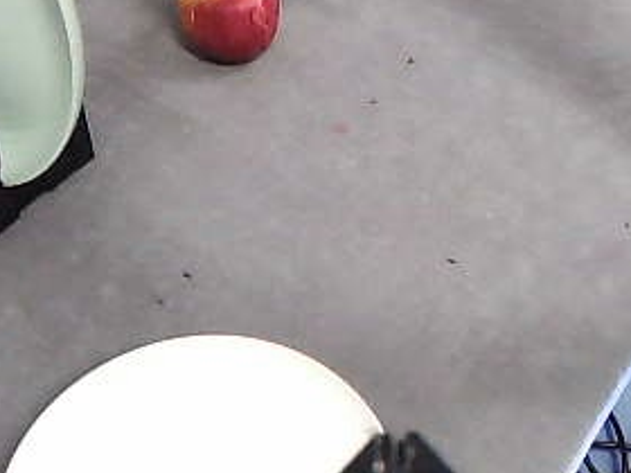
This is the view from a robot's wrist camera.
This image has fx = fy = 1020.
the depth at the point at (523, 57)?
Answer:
Close to 756 mm.
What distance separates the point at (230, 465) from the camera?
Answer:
552 mm from the camera.
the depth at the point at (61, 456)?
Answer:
That's 551 mm.
